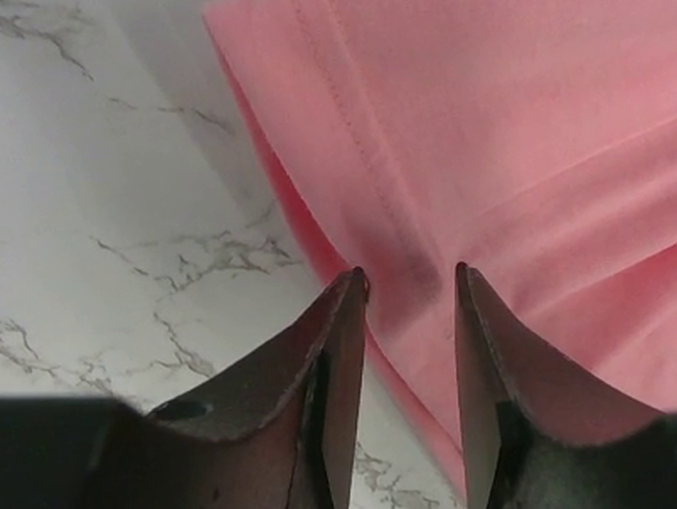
Prompt: The point at (x=602, y=253): less than 100 millimetres from camera? Write 1 for yes and 0 for no.
Response: 0

Prompt: For the point at (x=521, y=407) and the point at (x=351, y=29), whose distance to the camera is larger?
Response: point at (x=351, y=29)

Prompt: Quick one: the point at (x=635, y=273) or the point at (x=330, y=21), which is farther out from the camera?
Response: point at (x=635, y=273)

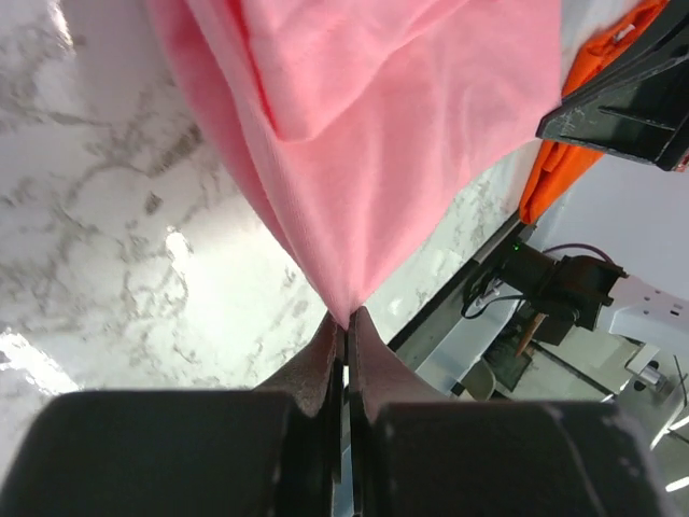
Prompt: The point at (x=32, y=150): less than 65 millimetres from camera? Write 1 for yes and 0 for no.
Response: 0

Prompt: For the point at (x=608, y=268) and the point at (x=86, y=159), whose distance to the camera is larger?
Response: point at (x=608, y=268)

Prompt: Quick one: the point at (x=61, y=459) or the point at (x=490, y=155), which is farther out from the camera?
Response: point at (x=490, y=155)

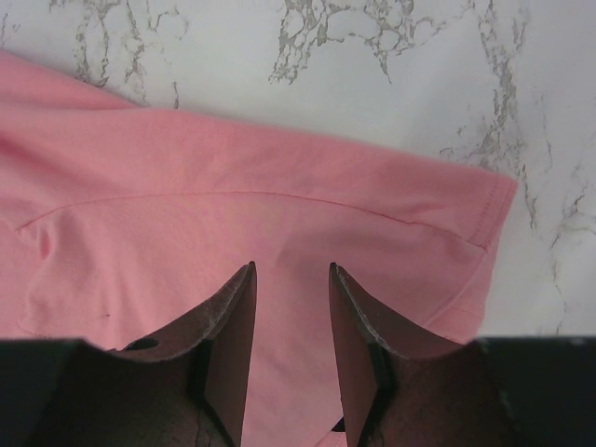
Prompt: The point at (x=363, y=129): less than 95 millimetres from camera? Write 1 for yes and 0 for no.
Response: 0

Prompt: For the point at (x=147, y=351) and the point at (x=228, y=267), whose distance to the camera is larger?
Response: point at (x=228, y=267)

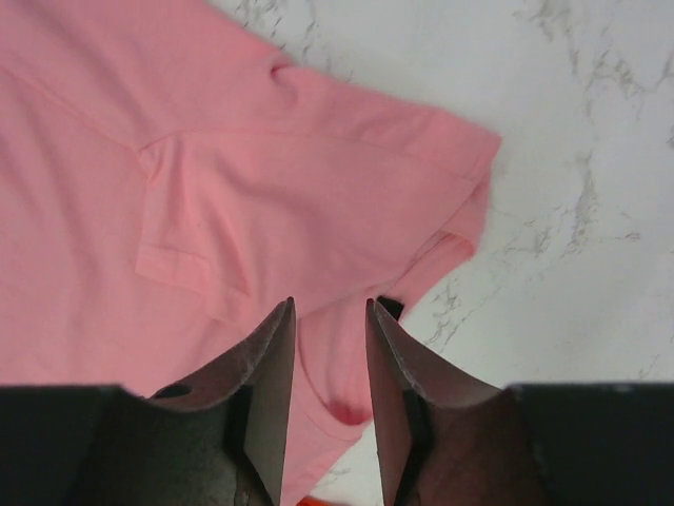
Prompt: The point at (x=376, y=467): less than 500 millimetres from camera? Write 1 for yes and 0 for no.
Response: 1

Prompt: For the point at (x=15, y=375) and the point at (x=639, y=367), whose distance to the camera is larger?
Response: point at (x=639, y=367)

